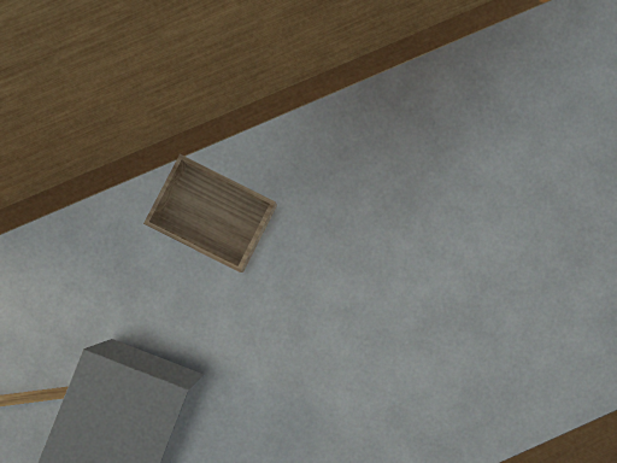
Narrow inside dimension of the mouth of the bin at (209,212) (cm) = 8.6
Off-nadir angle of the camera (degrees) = 4
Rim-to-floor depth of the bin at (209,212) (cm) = 3.2
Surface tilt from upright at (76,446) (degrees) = 90
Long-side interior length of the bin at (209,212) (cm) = 12.2
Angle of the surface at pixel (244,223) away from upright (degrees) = 90
